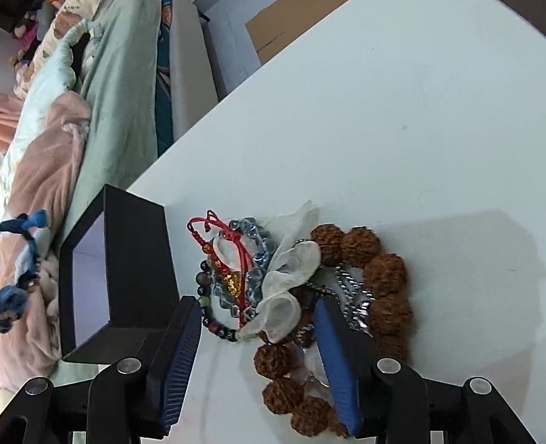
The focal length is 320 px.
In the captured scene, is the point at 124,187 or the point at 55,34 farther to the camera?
the point at 55,34

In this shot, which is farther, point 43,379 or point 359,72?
point 359,72

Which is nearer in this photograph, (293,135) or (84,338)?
(293,135)

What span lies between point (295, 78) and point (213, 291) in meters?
0.15

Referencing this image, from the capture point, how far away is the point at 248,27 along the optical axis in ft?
3.62

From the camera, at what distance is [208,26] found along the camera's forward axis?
1319 millimetres

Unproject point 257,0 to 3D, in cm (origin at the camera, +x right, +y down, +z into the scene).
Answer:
(-5.4, -94.7, 113.6)

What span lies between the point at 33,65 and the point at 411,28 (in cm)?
203.0

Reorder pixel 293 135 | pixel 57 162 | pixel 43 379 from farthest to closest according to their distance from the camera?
pixel 57 162, pixel 293 135, pixel 43 379

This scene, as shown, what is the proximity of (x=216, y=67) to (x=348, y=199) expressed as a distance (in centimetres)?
116.9

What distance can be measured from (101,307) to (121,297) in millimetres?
112

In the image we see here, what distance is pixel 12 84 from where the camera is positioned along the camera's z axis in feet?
4.78

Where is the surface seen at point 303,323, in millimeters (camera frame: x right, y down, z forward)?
(14, 45, 137)

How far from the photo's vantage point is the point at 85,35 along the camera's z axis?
2.381 feet

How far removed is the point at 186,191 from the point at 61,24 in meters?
1.70

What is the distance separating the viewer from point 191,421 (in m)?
0.18

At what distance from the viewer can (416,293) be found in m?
0.13

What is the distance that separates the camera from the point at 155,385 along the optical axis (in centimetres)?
6.8

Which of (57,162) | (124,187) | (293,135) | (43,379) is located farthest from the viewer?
(57,162)

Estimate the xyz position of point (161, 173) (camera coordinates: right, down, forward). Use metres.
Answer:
(-0.103, -0.045, 0.283)

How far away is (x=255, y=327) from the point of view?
136 mm

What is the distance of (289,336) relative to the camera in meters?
0.14

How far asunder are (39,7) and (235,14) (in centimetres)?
178.1
